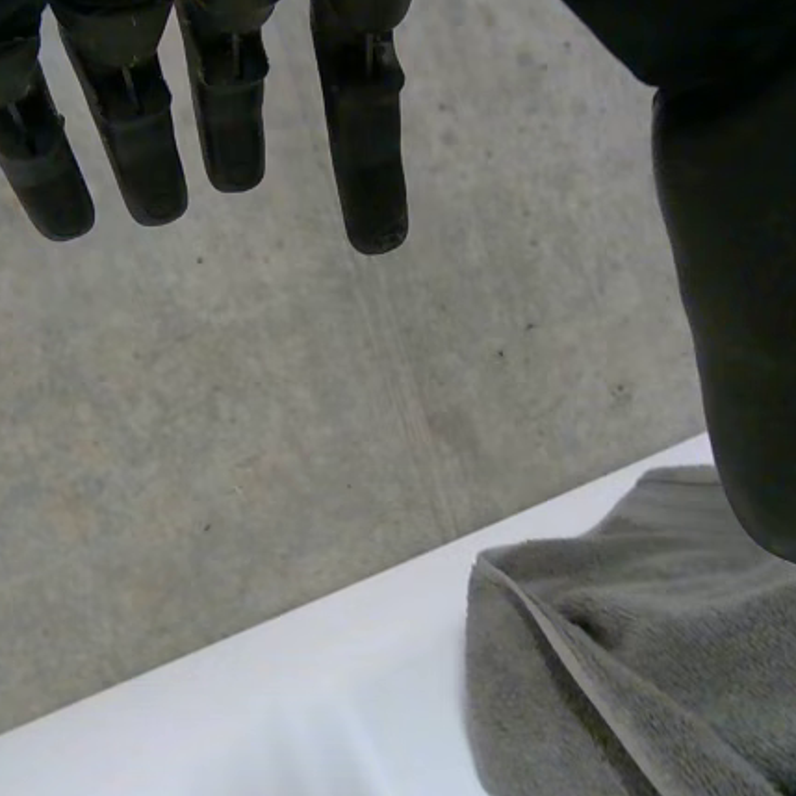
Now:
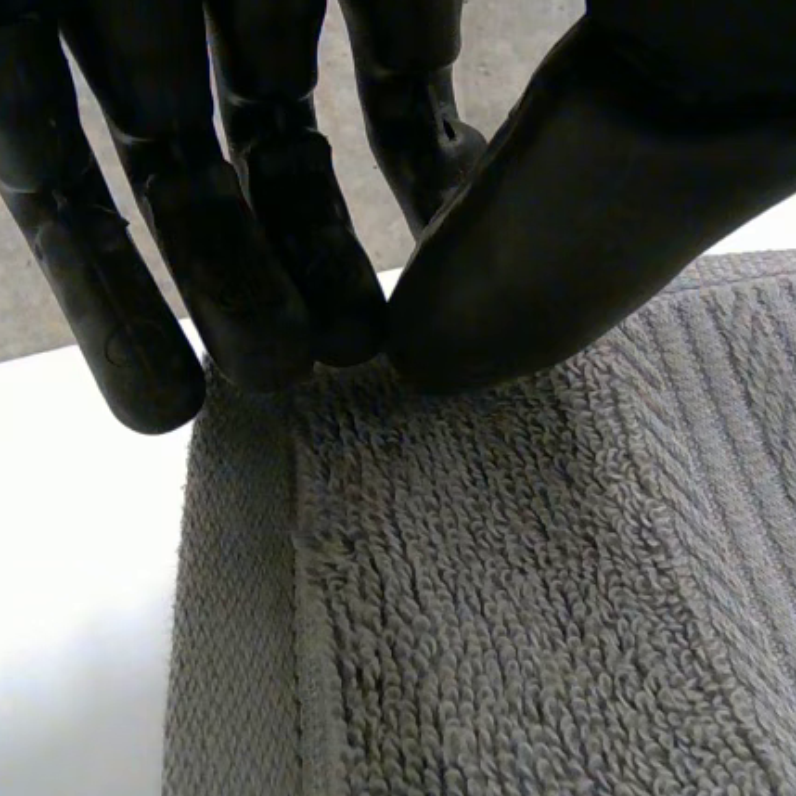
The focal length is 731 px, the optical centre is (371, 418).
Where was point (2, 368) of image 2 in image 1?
[26, 734]
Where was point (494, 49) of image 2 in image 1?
[444, 363]
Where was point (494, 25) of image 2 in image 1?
[440, 343]
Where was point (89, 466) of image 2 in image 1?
out of view
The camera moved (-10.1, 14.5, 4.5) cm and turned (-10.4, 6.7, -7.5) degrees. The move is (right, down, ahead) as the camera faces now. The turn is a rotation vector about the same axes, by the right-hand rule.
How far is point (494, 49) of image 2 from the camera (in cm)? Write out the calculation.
In image 1: (444, 363)
Lens distortion: small
Corrected for the turn = (444, 363) rotated by (10.4, -6.7, 7.5) degrees = (375, 232)
Disparity in y = 232 - 49 = 183 px
Pixels from centre = 232 - 418 = -186 px
Depth = (focal length * move down - pixels from centre * move ahead) / disparity = (731 * 14.5 - (-186) * 4.5) / 183 = (10599.5 - (-837)) / 183 = 11436.5 / 183 = 62.5 cm
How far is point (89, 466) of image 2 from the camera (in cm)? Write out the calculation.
In image 1: out of view, so can't triangulate
Depth by eye: about 39.8 cm
